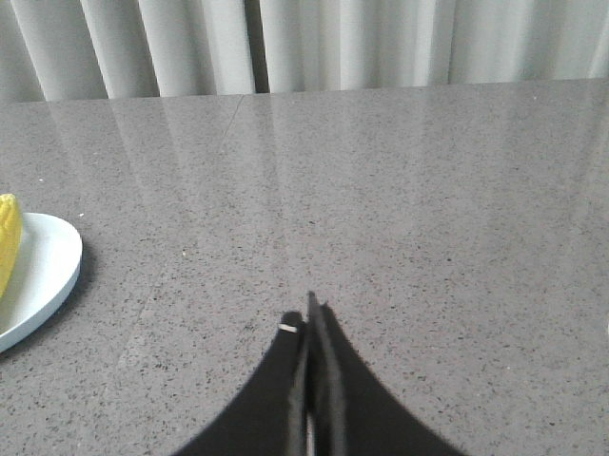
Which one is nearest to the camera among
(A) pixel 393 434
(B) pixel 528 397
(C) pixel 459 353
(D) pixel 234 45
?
(A) pixel 393 434

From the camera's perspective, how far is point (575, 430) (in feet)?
0.840

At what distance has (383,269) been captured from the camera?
37.5 cm

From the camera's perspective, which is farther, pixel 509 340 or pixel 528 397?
pixel 509 340

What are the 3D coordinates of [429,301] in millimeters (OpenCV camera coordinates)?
(94, 62, 343)

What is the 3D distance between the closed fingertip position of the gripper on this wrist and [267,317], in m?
0.229

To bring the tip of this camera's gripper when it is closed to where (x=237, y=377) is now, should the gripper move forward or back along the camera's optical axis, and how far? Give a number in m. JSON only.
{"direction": "forward", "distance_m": 0.182}

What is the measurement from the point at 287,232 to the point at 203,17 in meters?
0.445

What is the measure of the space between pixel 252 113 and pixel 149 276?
35.5cm

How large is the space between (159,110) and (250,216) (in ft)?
1.122

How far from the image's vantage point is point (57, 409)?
28.7cm

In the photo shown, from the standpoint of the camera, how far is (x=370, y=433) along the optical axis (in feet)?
0.213

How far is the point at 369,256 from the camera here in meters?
0.390

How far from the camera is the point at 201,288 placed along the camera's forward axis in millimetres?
370

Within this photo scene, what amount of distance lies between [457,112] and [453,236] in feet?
0.925

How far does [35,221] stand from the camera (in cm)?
43.7

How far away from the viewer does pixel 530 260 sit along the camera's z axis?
372 millimetres

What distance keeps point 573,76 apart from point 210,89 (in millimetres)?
561

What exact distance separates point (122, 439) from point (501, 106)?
0.588 meters

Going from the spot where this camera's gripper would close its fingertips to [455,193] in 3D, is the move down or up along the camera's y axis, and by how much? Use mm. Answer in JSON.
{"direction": "up", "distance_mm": 55}

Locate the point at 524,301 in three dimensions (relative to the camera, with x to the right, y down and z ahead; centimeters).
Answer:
(15.9, 6.0, 33.7)

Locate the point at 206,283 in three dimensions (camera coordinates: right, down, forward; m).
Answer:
(-0.075, 0.053, 0.374)

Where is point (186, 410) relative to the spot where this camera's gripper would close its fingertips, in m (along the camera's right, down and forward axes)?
(-0.071, 0.084, 0.165)

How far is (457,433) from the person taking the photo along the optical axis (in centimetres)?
25.9

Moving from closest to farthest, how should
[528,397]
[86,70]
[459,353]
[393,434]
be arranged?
1. [393,434]
2. [528,397]
3. [459,353]
4. [86,70]

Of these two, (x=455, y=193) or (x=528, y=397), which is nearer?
(x=528, y=397)

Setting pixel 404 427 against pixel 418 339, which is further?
pixel 418 339
